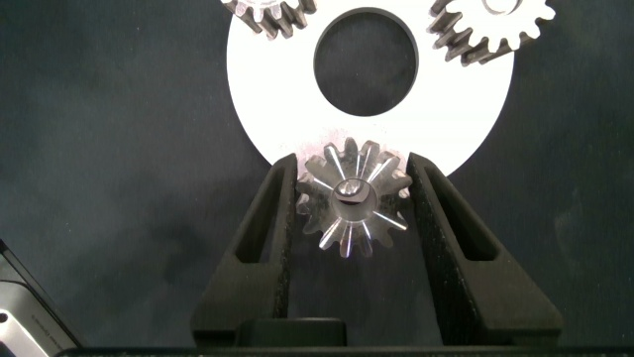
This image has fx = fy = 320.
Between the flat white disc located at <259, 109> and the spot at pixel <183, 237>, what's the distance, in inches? 3.5 in
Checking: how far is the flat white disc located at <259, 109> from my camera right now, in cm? 16.0 cm
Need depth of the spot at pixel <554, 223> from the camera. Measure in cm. 16.5 cm
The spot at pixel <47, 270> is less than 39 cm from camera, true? Yes
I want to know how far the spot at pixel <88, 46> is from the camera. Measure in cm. 17.3 cm
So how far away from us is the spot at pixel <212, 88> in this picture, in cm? 17.0 cm
